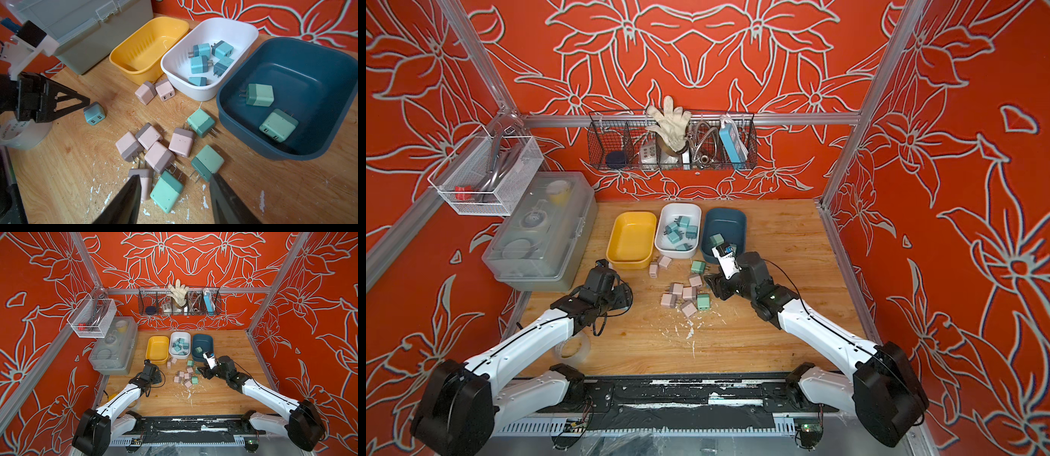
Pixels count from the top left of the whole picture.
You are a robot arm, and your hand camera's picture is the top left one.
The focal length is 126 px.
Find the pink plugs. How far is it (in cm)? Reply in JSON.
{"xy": [159, 155], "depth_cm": 23.6}
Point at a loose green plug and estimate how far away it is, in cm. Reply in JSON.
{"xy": [167, 192], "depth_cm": 20.5}
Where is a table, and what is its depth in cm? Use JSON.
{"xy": [67, 164], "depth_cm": 29.2}
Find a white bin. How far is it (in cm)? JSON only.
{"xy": [193, 94], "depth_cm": 28.7}
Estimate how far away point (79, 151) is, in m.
0.304
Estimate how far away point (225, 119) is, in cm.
22.6
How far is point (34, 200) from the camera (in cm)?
26.4
